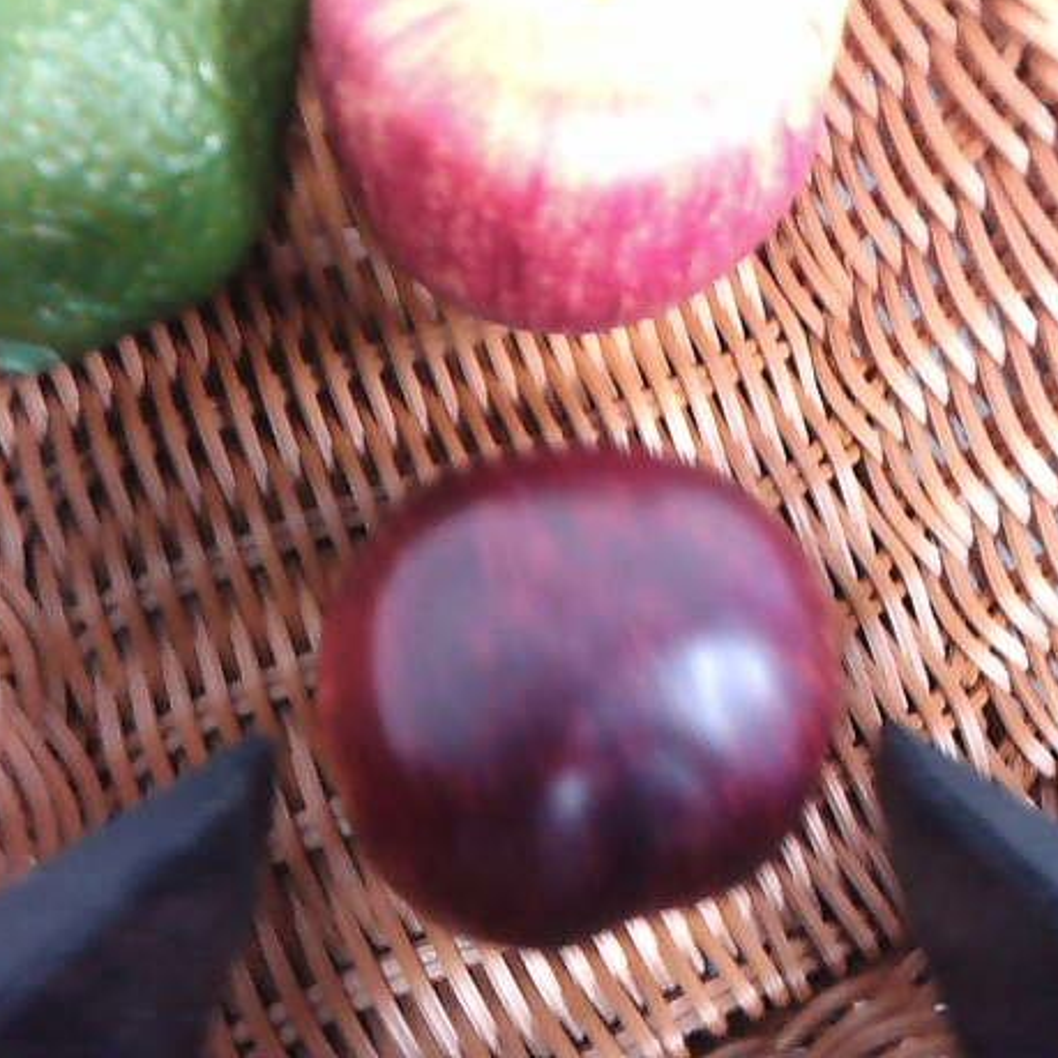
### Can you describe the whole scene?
A shiny dark purple-red fruit sits on a brown woven wicker surface, between two dark gripper jaws. Behind it are a red-and-yellow fruit and a bumpy green fruit, both partly cut off by the edge of the photo.

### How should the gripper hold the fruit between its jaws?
Gently, to avoid bruising it.

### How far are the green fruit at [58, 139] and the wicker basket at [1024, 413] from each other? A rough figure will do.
135 mm

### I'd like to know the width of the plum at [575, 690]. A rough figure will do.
57 mm

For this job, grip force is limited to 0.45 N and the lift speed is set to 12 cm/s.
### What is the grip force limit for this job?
0.45 N

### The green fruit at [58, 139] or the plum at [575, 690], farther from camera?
the green fruit

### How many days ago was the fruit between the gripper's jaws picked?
The photo can't show when it was picked, so I can't tell.

